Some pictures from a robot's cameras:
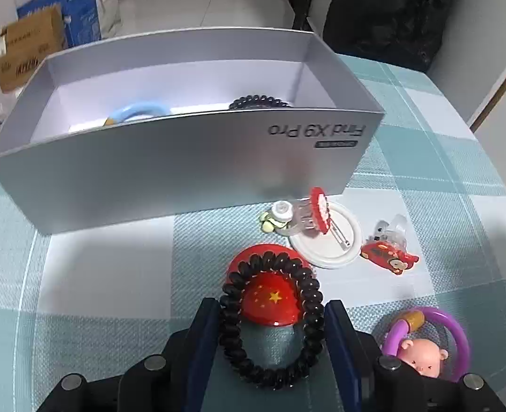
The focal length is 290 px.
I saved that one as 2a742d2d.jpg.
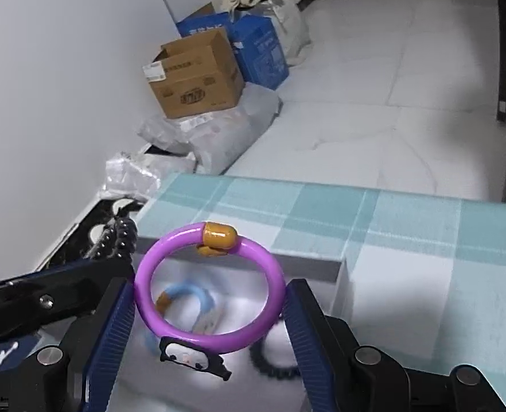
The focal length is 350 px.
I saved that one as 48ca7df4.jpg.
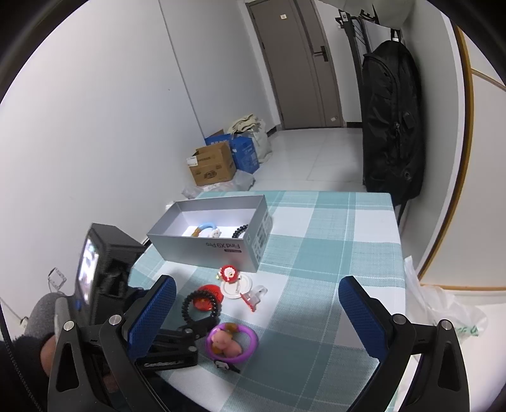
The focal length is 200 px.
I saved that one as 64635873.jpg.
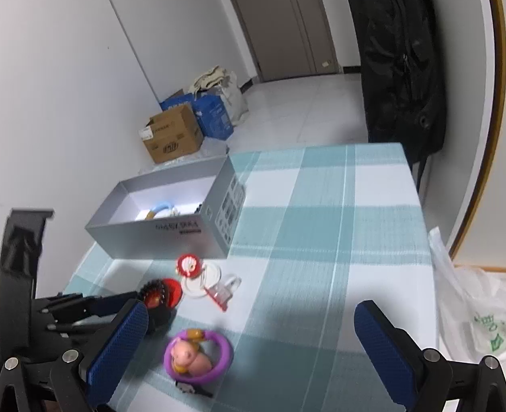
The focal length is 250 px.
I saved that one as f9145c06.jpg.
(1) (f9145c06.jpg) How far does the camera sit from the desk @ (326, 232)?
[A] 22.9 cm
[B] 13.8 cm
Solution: A
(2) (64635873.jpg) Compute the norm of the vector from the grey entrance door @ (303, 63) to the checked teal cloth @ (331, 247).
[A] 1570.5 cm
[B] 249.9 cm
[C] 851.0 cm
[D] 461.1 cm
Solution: B
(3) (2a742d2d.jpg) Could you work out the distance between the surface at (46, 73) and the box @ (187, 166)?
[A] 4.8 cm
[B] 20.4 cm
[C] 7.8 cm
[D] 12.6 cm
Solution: D
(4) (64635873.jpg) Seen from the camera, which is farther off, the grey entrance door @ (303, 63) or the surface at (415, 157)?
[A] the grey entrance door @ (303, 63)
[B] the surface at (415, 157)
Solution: A
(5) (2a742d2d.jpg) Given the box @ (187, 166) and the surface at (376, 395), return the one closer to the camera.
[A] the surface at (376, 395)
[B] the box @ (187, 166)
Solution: A
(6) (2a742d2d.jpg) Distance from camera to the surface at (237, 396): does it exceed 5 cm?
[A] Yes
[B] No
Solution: A
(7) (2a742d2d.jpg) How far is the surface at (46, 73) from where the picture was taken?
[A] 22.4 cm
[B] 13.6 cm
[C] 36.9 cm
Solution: B
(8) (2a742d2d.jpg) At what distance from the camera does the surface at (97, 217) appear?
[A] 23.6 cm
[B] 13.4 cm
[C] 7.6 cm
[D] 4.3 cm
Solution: B
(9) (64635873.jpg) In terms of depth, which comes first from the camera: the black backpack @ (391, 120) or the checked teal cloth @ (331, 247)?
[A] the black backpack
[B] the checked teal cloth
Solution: B
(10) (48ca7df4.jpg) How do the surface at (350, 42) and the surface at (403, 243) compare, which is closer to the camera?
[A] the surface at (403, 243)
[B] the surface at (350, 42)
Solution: A
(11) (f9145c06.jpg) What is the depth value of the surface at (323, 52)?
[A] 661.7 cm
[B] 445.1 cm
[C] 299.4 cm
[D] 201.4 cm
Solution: D
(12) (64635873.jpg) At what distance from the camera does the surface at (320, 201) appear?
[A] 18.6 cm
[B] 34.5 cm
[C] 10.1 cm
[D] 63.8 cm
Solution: B
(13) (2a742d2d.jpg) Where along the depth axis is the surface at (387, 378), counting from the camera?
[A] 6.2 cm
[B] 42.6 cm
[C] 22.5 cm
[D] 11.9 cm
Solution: A
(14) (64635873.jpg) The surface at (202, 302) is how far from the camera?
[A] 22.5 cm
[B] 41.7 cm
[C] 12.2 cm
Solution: A
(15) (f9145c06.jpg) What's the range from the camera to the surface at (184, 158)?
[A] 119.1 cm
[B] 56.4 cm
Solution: A
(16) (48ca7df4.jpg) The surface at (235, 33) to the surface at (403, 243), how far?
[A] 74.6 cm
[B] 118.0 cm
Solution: B
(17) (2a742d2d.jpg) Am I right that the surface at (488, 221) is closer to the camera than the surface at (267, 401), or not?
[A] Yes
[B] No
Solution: B
